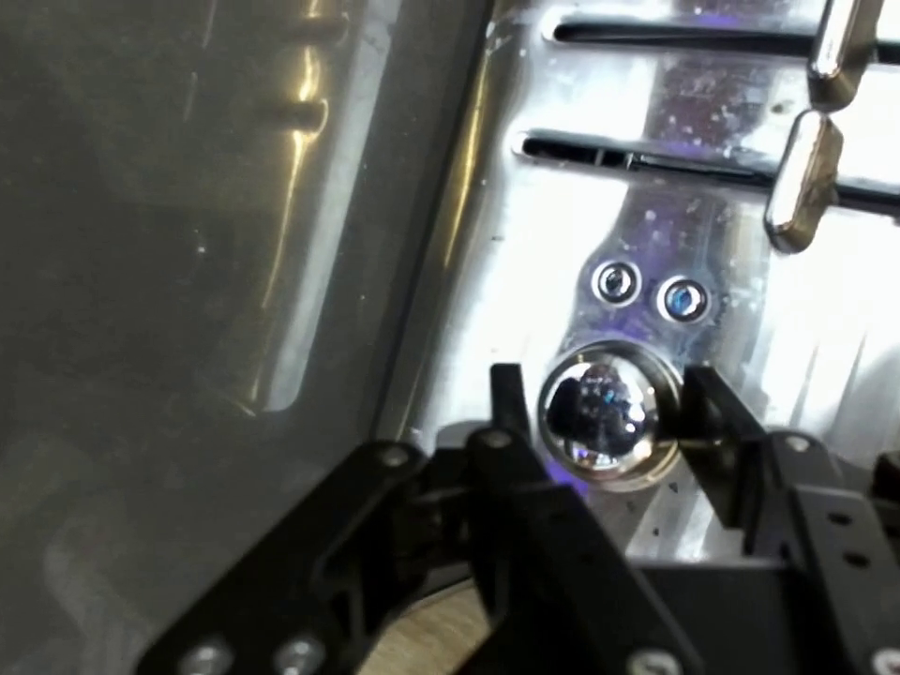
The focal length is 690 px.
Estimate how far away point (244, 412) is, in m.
0.220
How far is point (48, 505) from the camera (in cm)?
18.1
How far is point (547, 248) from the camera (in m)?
0.205
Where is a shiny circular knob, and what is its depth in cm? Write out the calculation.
Location: (609, 395)
Opposite edges: (609, 342), (609, 488)
Size in the image = 488 − 342 = 146 px
Real size ≈ 4.0 cm
Distance = focal length × real size / size in the image = 690 × 4.0 / 146 = 18.9 cm
